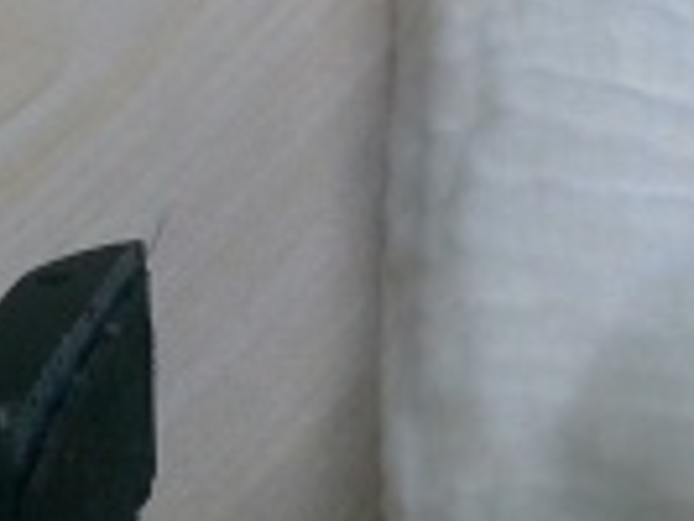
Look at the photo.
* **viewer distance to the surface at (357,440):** 0.13 m
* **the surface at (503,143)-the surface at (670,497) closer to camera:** The surface at (670,497)
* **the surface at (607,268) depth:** 0.15 m
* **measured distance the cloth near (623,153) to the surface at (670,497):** 0.05 m
